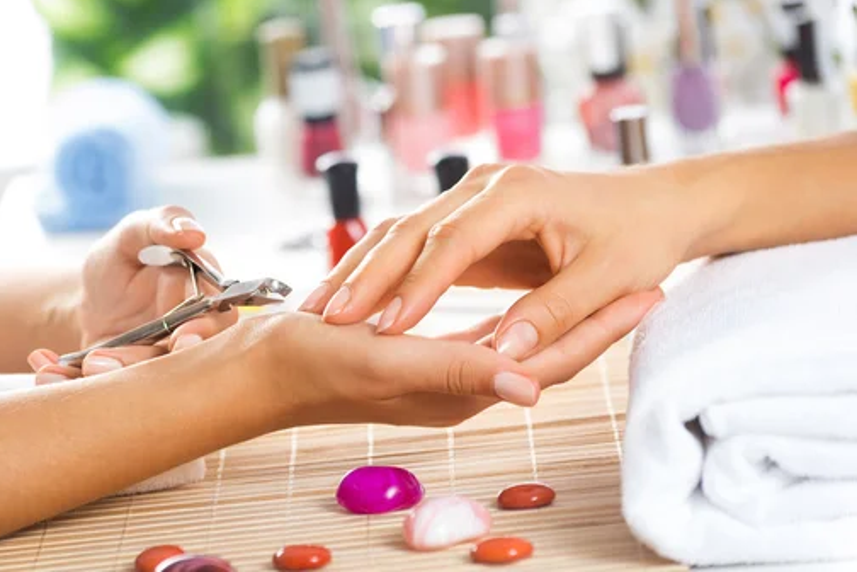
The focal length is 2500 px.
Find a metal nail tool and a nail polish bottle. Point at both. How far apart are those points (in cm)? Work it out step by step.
Metal nail tool: at (191, 303), depth ≈ 106.1 cm
Nail polish bottle: at (340, 43), depth ≈ 157.7 cm
Difference in the image plane ≈ 16.1 cm
Depth difference = 157.7 − 106.1 = 51.6 cm
Straight-line distance = √(difference in the image plane² + depth difference²) = √(16.1² + 51.6²) = 54.1 cm
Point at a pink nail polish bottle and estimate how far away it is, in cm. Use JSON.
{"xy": [606, 77], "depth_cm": 150.7}
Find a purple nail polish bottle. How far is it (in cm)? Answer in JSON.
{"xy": [692, 55], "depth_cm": 150.6}
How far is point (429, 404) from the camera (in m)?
1.010
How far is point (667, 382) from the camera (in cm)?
95.5
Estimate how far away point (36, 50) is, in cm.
195.3
